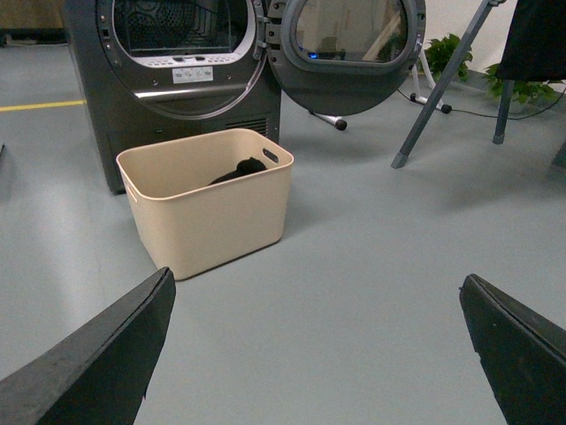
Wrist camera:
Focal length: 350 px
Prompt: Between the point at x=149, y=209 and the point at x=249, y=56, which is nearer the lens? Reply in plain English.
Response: Of the point at x=249, y=56 and the point at x=149, y=209, the lower depth value goes to the point at x=149, y=209.

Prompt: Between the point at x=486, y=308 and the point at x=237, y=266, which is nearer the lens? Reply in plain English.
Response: Of the point at x=237, y=266 and the point at x=486, y=308, the lower depth value goes to the point at x=486, y=308.

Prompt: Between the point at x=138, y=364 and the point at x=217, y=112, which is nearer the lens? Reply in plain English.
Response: Of the point at x=217, y=112 and the point at x=138, y=364, the lower depth value goes to the point at x=138, y=364.

